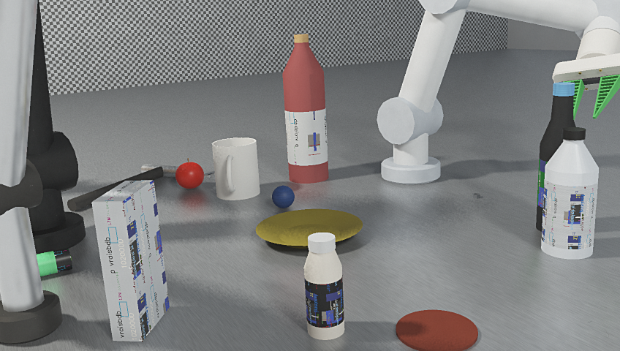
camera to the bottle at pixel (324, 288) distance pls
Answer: Estimated at 25.8 in.
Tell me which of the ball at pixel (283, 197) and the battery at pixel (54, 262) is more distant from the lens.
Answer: It would be the ball.
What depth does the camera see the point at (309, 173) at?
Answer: Maybe 50.8 in.
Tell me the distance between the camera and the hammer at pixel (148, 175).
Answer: Looks like 53.6 in.
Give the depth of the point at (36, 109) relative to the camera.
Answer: It's about 36.8 in away.
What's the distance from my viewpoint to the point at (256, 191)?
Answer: 48.3 in or so.
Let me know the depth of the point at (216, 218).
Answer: It's roughly 43.4 in from the lens.
